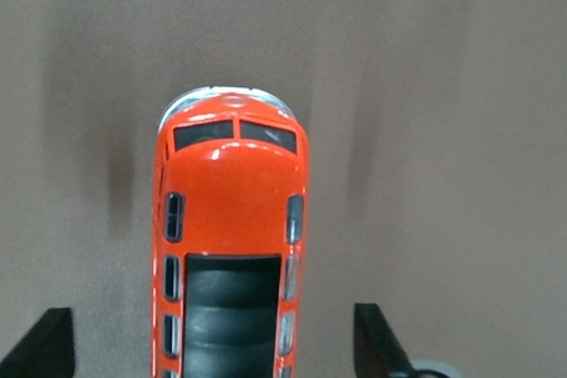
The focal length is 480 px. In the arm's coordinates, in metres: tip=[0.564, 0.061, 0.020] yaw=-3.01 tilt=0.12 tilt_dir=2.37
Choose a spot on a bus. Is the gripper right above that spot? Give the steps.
Bus: at (227, 267)
Where the gripper would land: (216, 316)
Offset right in the image ≈ 0.004 m
Offset up in the image ≈ 0.030 m
Image right, in the arm's axes = (cos(yaw), sin(yaw)) = (cos(-3.01), sin(-3.01)) = (-0.991, -0.131)
Image up, in the arm's axes = (-sin(yaw), cos(yaw)) = (0.131, -0.991)
Move = offset right × image right + offset up × image up = 0.004 × (-0.991, -0.131) + 0.030 × (0.131, -0.991) = (0.000, -0.030) m
Goal = tip + move = (0.564, 0.061) + (0.000, -0.030) = (0.564, 0.031) m
Distance to move = √(0.000² + (-0.030)²) = 0.030 m
Lined up (within 0.02 m)? 0.030 ≥ 0.02, so no
